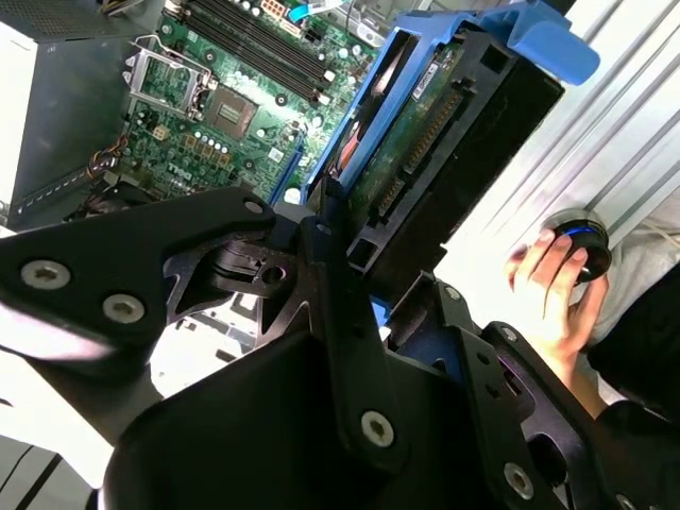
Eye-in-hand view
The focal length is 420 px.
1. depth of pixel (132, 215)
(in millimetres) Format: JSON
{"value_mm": 86}
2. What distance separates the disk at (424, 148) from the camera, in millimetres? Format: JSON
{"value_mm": 121}
